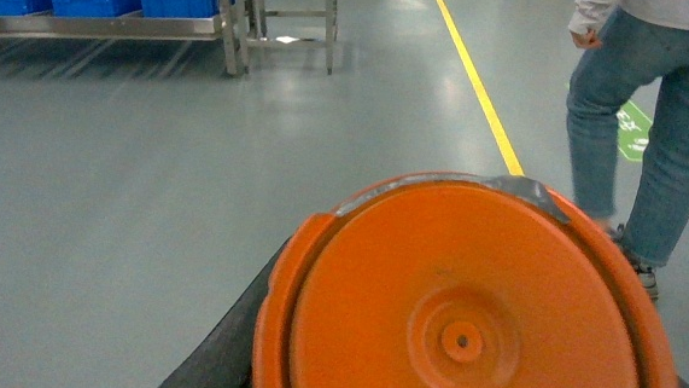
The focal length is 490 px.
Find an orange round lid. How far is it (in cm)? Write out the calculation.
Location: (447, 299)
Endpoints: (269, 297), (623, 297)
Size in the image = 623 - 269 = 354 px
Physical size ≈ 5.0 cm
Distance from the camera = focal length × physical size / size in the image = 490 × 5.0 / 354 = 6.9 cm
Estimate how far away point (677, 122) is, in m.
1.20
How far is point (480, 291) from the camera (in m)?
0.07
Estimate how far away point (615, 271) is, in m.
0.07
